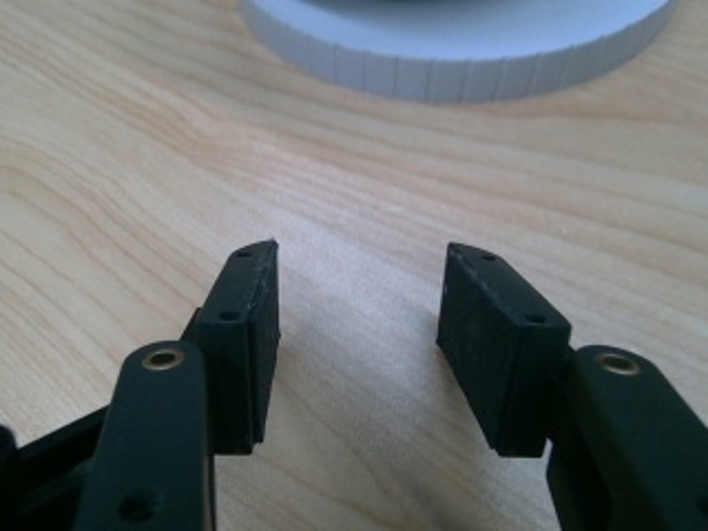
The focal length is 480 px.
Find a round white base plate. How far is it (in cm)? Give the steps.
Position in the image: (428, 49)
Endpoints: (273, 50), (640, 50)
Apparent span = 640 − 273 = 367 px
Real span ≈ 11.9 cm
Distance from the camera = focal length × real span / apparent span = 480 × 11.9 / 367 = 15.6 cm
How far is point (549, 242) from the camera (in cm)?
12.1
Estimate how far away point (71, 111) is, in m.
0.162
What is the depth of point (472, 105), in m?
0.148
